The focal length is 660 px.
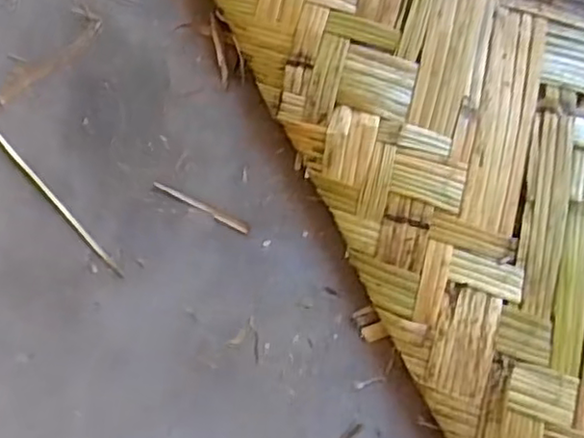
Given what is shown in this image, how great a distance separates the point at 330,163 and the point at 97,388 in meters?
0.203

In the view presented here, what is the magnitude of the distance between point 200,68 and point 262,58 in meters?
0.048

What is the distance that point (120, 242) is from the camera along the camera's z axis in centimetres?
42.9

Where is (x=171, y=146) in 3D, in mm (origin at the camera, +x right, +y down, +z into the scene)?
(-80, -48, 438)

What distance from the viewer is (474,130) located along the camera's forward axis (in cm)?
41.2

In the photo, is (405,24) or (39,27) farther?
(39,27)

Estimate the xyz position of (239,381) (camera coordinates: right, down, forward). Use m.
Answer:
(-0.033, 0.102, 0.417)

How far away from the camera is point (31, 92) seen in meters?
0.447

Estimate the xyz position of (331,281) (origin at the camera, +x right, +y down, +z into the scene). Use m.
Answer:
(0.025, 0.040, 0.422)

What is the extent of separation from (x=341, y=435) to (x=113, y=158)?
0.229m

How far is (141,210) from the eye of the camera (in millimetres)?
431

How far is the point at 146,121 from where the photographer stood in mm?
441

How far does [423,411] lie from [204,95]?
0.245 m

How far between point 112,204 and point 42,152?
0.060 metres

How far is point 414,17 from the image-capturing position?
411mm

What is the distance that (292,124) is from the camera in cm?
41.9

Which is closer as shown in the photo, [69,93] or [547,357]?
[547,357]

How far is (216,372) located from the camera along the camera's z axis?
0.417 meters

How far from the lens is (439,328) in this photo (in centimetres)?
39.5

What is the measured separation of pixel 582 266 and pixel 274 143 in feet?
0.671
